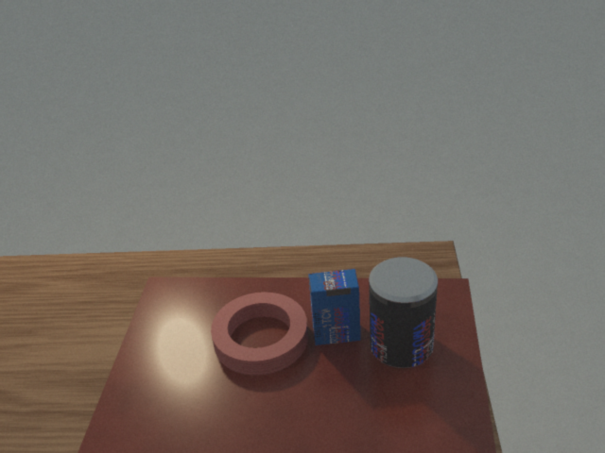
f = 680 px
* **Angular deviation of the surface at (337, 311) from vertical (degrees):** 0
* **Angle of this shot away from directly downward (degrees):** 53
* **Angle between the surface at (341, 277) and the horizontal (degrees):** 0
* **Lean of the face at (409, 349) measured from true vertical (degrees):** 0
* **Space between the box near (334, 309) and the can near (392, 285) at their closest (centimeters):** 1.2
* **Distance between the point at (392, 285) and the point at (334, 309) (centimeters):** 8.7
